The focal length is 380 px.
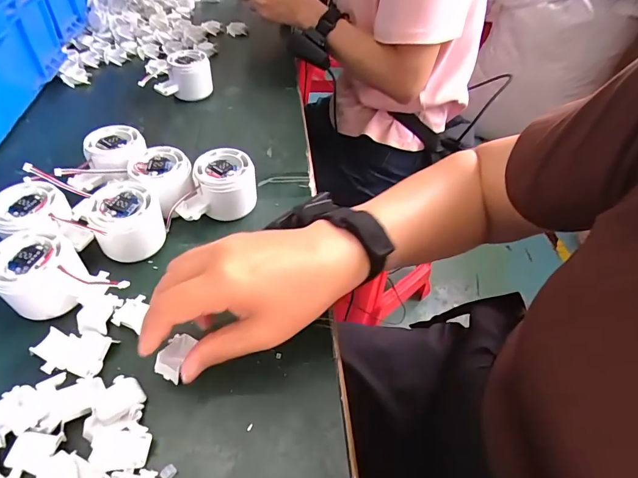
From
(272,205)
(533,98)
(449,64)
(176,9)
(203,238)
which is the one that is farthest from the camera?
(533,98)

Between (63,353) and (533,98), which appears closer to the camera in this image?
(63,353)

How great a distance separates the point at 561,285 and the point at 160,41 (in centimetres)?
68.0

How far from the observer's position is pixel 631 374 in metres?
0.204

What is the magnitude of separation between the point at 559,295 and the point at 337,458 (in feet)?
0.576

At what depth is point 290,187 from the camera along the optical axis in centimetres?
42.4

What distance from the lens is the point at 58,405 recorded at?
0.236 meters

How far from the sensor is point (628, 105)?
0.733ft

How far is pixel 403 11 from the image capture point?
0.610 meters

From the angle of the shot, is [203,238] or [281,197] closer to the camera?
[203,238]

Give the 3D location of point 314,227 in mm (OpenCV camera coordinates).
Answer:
(-4, -9, 274)

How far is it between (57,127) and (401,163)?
579mm

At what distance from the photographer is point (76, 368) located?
0.865ft

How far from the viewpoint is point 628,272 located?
0.209m

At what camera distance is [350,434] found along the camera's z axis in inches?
10.11

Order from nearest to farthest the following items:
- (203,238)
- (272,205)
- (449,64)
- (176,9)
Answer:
(203,238) → (272,205) → (449,64) → (176,9)

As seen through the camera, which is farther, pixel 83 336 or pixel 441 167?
pixel 441 167

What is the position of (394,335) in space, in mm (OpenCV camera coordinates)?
(91, 119, 476)

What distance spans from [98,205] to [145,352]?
149 millimetres

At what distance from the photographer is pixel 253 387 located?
0.271 meters

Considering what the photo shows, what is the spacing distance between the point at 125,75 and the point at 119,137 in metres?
0.273

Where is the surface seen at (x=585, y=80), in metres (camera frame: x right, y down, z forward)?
(1.013, -0.606, 1.532)

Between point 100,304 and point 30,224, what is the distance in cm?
8.9
